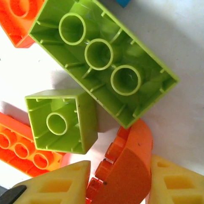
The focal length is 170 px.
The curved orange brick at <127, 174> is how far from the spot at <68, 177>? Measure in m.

~0.025m

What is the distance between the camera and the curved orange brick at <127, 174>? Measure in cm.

~6.7cm

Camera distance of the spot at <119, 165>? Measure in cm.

~6.7cm

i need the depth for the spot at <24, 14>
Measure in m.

~0.089m

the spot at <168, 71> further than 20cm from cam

no

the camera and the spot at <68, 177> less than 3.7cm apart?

no

